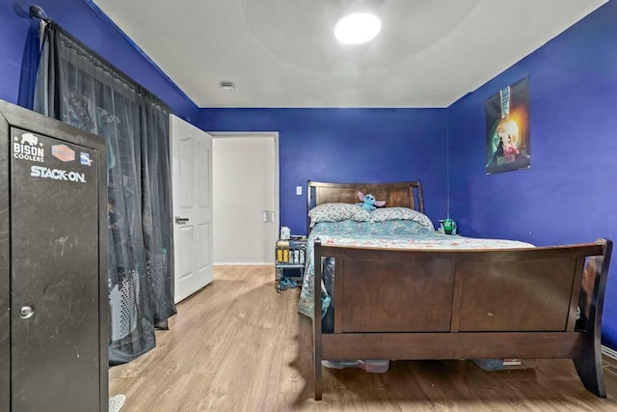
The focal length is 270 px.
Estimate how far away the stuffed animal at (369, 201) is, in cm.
342.3
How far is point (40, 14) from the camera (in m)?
1.39
